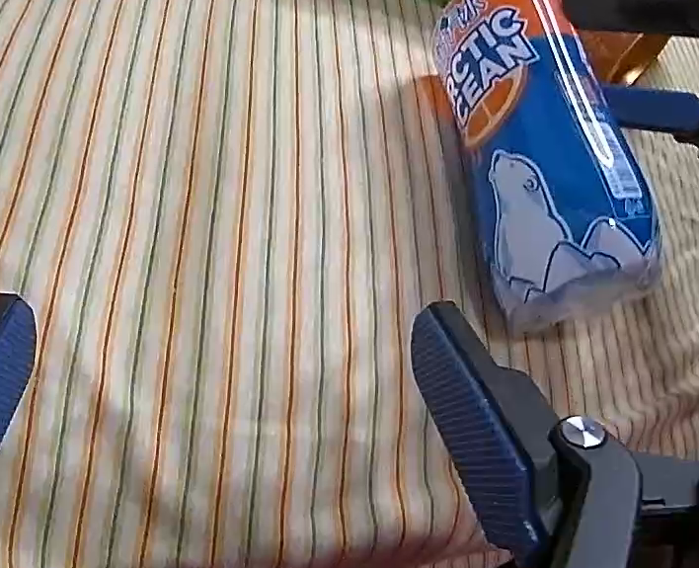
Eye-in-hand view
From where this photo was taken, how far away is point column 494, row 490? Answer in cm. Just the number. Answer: 8.3
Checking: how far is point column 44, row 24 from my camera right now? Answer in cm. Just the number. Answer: 18.3
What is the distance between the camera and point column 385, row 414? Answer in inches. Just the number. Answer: 7.4
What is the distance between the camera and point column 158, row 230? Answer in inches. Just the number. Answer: 7.0
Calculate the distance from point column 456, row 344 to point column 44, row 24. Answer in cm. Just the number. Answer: 18.0
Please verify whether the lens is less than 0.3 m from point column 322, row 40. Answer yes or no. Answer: yes
